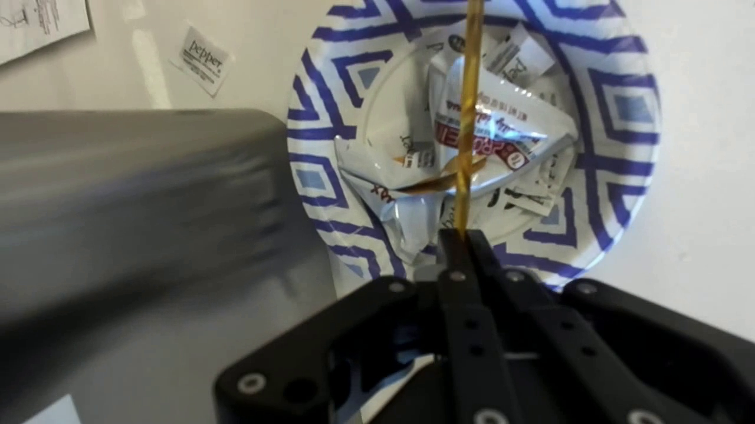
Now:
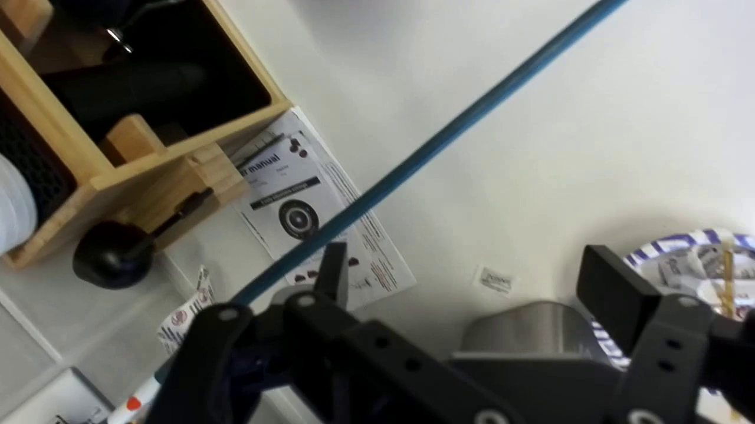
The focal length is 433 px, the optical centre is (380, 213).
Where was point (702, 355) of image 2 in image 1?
on the gripper
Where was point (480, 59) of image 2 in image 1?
out of view
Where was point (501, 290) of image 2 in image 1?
[206, 78]
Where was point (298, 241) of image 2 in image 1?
out of view
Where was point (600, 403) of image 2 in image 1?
on the gripper
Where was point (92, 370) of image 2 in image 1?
out of view
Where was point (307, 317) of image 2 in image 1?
on the gripper
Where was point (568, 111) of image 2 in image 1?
out of view
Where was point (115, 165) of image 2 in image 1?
out of view
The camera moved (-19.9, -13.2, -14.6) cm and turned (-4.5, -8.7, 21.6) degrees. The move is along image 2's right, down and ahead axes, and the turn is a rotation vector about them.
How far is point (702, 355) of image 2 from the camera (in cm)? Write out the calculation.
Same point in image 1: it moves with the camera, so can't triangulate
Depth ≈ 8.7 cm
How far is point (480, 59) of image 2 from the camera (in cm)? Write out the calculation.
Same point in image 1: out of view, so can't triangulate
Depth ≈ 32.1 cm
